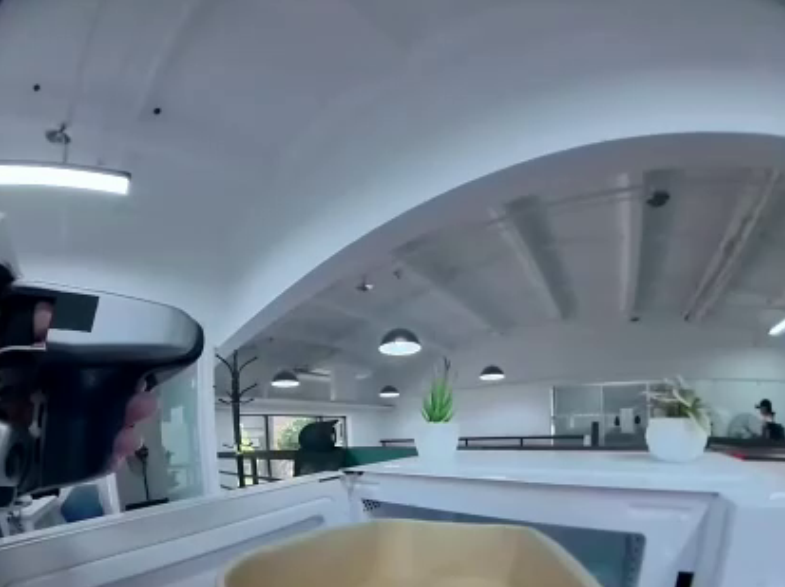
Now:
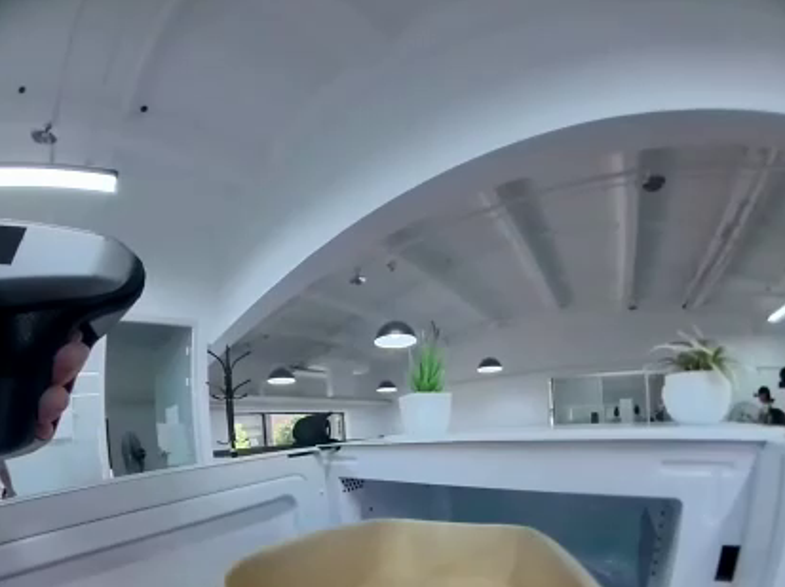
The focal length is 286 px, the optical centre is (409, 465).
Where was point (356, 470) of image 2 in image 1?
[376, 493]
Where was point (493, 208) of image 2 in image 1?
[500, 219]
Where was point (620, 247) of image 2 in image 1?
[623, 259]
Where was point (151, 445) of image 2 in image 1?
[155, 444]
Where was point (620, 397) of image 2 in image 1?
[621, 407]
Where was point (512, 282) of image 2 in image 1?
[516, 291]
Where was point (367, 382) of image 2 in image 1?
[370, 387]
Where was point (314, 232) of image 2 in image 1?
[323, 242]
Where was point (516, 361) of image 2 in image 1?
[518, 370]
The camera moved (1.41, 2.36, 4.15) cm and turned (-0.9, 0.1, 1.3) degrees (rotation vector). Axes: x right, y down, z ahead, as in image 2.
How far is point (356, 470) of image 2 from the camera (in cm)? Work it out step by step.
Match in image 1: (376, 493)
Lens distortion: small
Corrected for the turn = (376, 493) rotated by (0.9, -0.1, -1.3) degrees = (376, 489)
Parallax in x = 376 - 356 = 20 px
Pixels from centre = 376 - 409 = -33 px
Depth = (focal length × move right - pixels from centre × move ahead) / parallax = (286 × 1.41 - (-33) × 4.15) / 20 = (403.26 - (-136.95)) / 20 = 540.21 / 20 = 27.0 cm
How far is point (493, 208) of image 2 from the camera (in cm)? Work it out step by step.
Match in image 1: (500, 219)
Lens distortion: too large to triangulate
Depth by eye ≈ 260.8 cm
